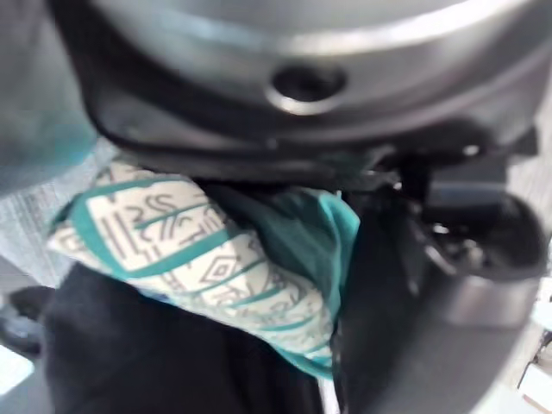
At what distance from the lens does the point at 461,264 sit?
4.3 cm

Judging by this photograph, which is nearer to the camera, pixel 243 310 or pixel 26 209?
pixel 243 310

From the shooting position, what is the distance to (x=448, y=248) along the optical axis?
48 mm

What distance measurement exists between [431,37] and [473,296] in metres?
0.042

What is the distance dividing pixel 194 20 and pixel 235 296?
0.204 ft

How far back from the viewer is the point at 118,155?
7.0cm

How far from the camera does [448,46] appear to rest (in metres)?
0.040

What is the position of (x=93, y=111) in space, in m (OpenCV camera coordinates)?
(-0.039, -0.022, 0.051)

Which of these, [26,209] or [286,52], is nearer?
[286,52]

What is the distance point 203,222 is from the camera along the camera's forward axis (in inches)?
2.82

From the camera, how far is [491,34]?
38 millimetres

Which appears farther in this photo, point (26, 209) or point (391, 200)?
point (26, 209)

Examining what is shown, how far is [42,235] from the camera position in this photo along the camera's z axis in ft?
1.760

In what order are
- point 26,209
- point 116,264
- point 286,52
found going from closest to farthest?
1. point 286,52
2. point 116,264
3. point 26,209

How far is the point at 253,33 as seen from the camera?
0.128 ft

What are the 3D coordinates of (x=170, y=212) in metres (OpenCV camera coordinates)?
(-0.032, -0.002, 0.070)

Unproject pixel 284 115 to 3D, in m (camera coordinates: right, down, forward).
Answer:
(-0.001, -0.020, 0.048)

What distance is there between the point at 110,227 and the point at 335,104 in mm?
62

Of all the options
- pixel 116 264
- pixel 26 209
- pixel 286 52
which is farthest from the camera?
pixel 26 209

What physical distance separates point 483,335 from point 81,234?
3.57 inches

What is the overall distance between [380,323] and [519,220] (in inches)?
1.44

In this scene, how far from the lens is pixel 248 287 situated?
0.073 m

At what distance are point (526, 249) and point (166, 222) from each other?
0.081m
